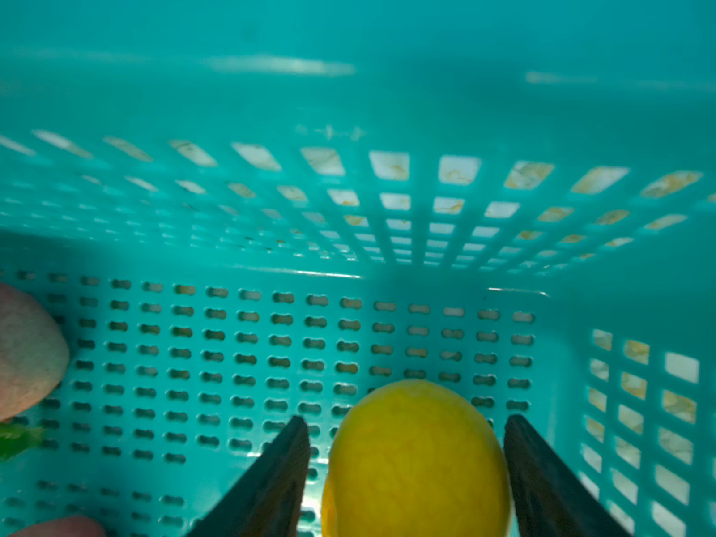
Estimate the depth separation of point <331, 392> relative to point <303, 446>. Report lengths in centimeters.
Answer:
4.9 centimeters
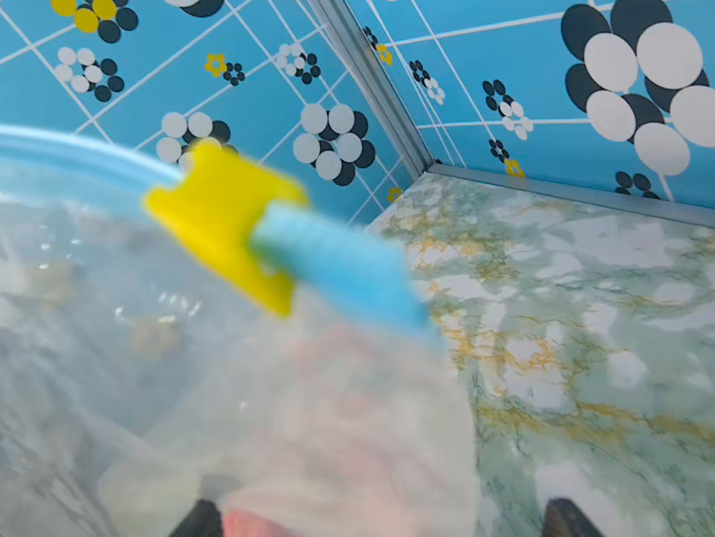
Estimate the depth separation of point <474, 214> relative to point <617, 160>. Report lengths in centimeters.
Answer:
15.2 centimeters
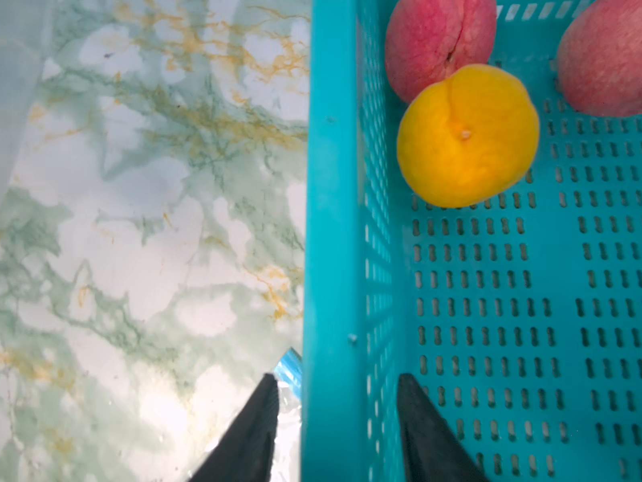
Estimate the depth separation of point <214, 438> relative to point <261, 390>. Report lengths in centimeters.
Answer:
8.2 centimeters
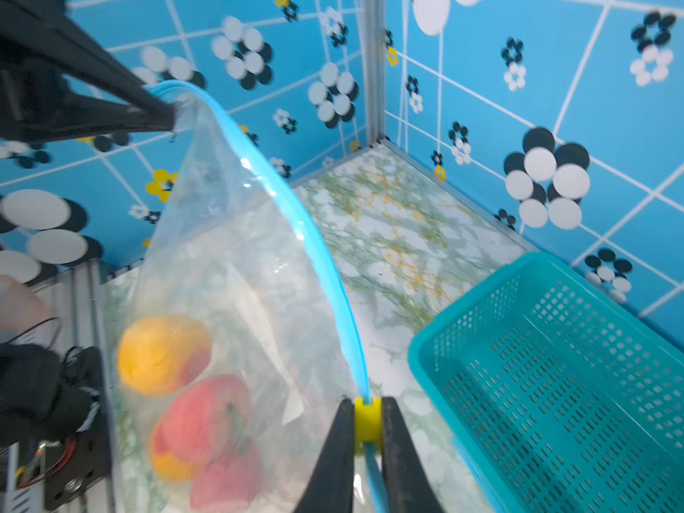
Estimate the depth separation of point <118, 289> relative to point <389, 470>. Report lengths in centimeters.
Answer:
51.6 centimeters
